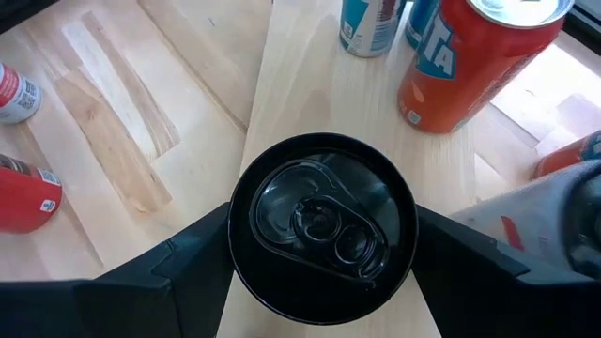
From the point at <256, 320>, how far is the point at <166, 179>?
[a] 103 mm [b] 169 mm [c] 279 mm [d] 460 mm

[b]

which is deeper the point at <367, 230> or the point at <65, 237>
[a] the point at <367, 230> [b] the point at <65, 237>

[b]

What's the extra depth of the point at <326, 36> beyond the point at <256, 320>?
[a] 28 mm [b] 77 mm [c] 46 mm [d] 128 mm

[b]

Which of these two is further from the camera: the point at <287, 244>, the point at <166, 179>?
[a] the point at <287, 244> [b] the point at <166, 179>

[b]

